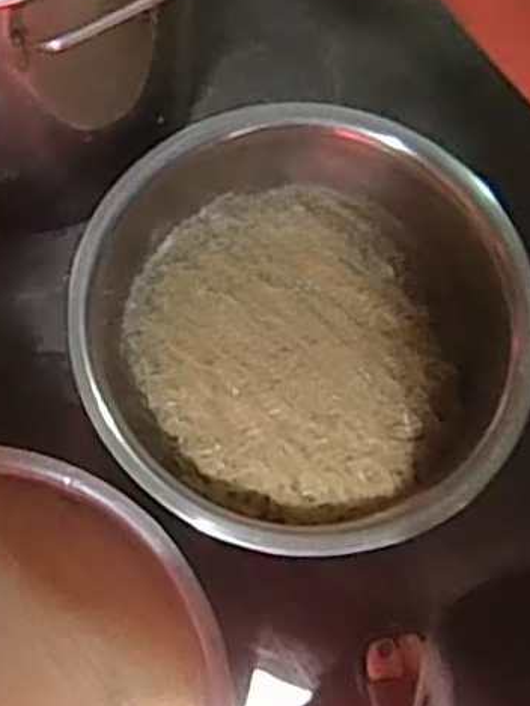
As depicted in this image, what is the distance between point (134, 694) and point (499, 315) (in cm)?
41.6

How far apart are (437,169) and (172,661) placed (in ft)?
1.44

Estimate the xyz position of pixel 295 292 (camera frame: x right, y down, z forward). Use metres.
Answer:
(0.023, -0.048, 0.744)

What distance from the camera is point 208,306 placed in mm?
736

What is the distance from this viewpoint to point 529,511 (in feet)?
2.95

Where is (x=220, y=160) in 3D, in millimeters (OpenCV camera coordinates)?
(-43, -173, 825)

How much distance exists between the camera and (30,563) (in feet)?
2.07

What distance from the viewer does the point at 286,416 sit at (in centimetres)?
71.6

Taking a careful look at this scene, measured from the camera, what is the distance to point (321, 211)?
81.0cm

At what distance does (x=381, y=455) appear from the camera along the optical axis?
2.393 feet

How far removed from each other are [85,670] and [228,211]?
0.42m

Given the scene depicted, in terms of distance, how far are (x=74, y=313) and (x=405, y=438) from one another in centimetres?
28.4

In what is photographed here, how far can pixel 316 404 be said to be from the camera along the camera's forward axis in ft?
2.37

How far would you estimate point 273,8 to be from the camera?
3.195 feet

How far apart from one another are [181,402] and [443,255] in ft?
0.82

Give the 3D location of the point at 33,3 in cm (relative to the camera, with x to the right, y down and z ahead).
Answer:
(-13.8, -20.5, 53.0)

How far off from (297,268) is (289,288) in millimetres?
19

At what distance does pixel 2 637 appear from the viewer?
0.61 metres
